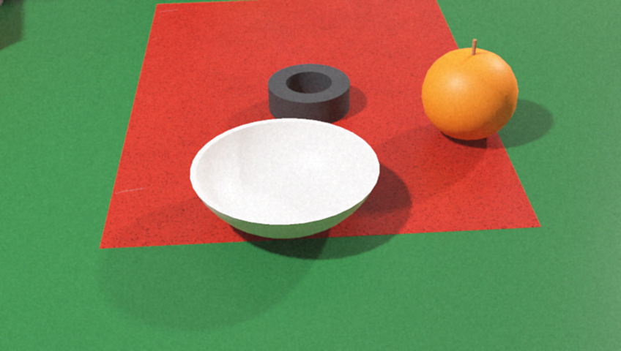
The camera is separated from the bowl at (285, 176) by 51 cm.
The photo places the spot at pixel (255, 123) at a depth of 51 cm.
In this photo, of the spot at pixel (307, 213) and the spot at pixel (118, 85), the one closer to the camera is the spot at pixel (307, 213).
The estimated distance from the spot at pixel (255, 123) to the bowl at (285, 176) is 4 cm.
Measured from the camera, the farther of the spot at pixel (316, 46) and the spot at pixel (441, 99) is the spot at pixel (316, 46).
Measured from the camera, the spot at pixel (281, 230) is 44 cm away.
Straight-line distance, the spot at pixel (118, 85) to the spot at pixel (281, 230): 24 cm.
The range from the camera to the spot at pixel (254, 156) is 51 cm.
